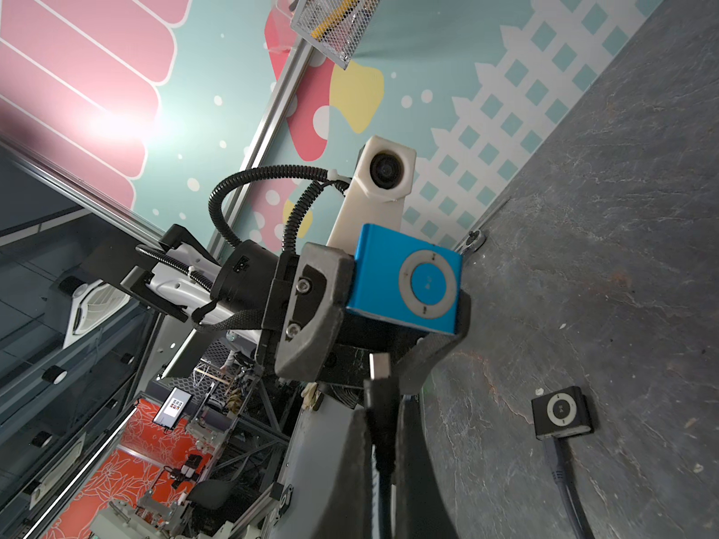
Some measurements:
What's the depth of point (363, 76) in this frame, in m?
0.536 m
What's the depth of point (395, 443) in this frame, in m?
0.086 m
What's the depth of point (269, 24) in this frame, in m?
0.525 m
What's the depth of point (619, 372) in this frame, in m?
0.206 m
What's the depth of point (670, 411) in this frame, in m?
0.171 m
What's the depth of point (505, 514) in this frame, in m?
0.230 m
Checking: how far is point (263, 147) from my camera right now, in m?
0.595 m
